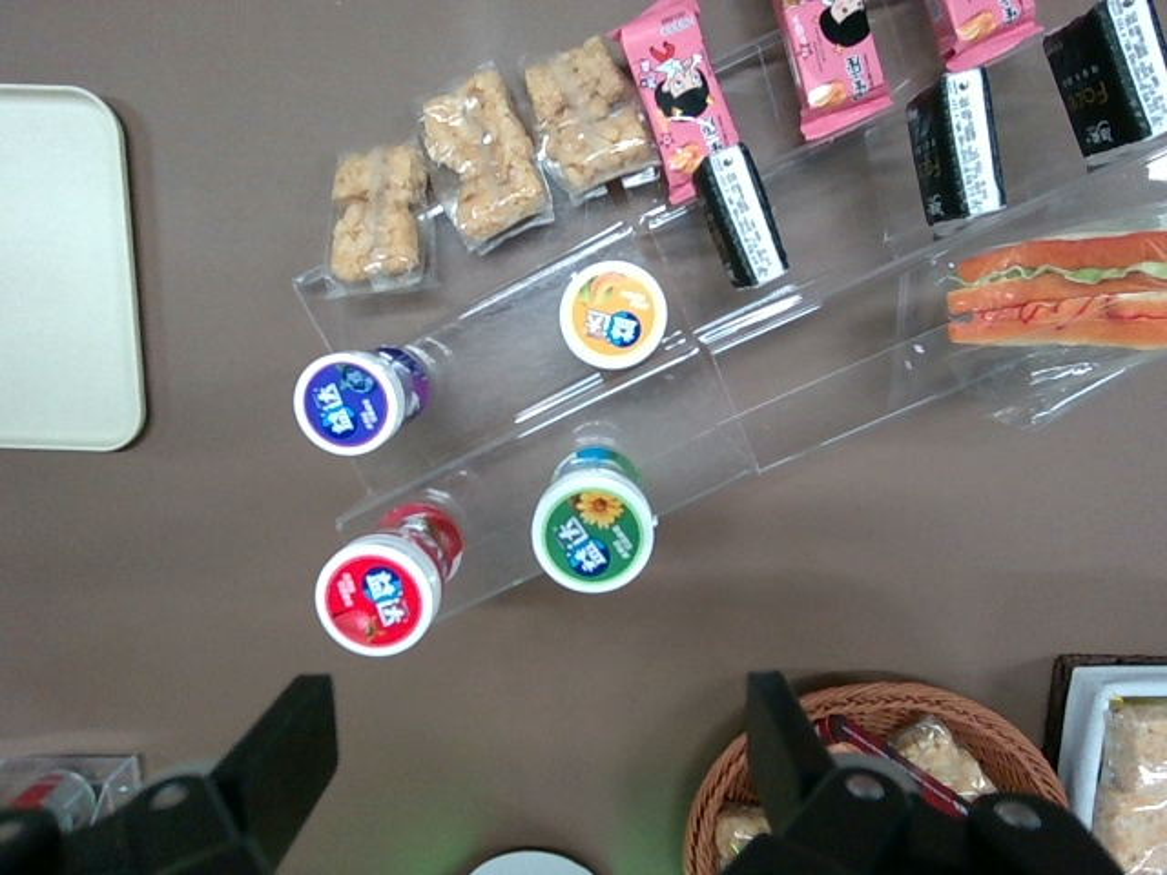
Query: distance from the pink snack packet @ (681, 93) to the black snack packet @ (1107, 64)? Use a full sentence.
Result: The pink snack packet @ (681, 93) and the black snack packet @ (1107, 64) are 22.7 centimeters apart.
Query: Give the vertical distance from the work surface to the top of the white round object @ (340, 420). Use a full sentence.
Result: The top of the white round object @ (340, 420) is 17.1 centimeters above the work surface.
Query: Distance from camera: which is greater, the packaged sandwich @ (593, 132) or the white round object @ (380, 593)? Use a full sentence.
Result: Ranking the packaged sandwich @ (593, 132) and the white round object @ (380, 593) by depth, the farther comes out as the packaged sandwich.
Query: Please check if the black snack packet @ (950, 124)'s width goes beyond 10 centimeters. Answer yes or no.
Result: No.
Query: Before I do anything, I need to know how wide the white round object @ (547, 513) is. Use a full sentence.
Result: The width across the white round object @ (547, 513) works out to 5.4 centimeters.
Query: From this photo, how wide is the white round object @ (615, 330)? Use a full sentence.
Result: For the white round object @ (615, 330), the width is 5.4 centimeters.
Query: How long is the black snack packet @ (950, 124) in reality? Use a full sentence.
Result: Physically, the black snack packet @ (950, 124) is about 7.3 centimeters in length.
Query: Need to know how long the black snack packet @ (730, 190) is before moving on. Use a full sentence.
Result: The span of the black snack packet @ (730, 190) along its longest direction is 7.4 centimeters.
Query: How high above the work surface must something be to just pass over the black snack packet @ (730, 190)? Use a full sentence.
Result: The top of the black snack packet @ (730, 190) is 14.4 centimeters above the work surface.
